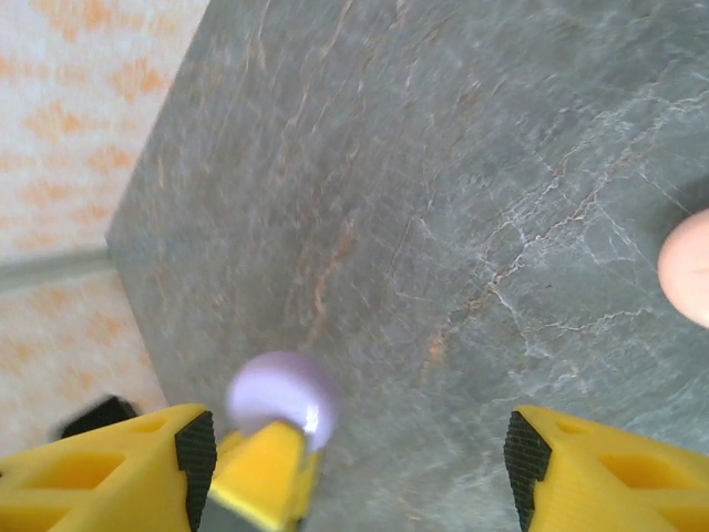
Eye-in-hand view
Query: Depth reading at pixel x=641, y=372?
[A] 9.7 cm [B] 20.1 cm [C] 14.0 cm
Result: B
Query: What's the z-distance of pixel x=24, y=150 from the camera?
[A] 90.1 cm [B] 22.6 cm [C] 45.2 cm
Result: C
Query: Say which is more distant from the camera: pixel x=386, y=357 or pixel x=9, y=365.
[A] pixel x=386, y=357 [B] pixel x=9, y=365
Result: B
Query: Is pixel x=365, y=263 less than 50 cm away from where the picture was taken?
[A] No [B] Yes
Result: B
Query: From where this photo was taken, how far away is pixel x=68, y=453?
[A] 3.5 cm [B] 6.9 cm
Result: B
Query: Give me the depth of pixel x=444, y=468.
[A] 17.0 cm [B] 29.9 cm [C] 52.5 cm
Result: B
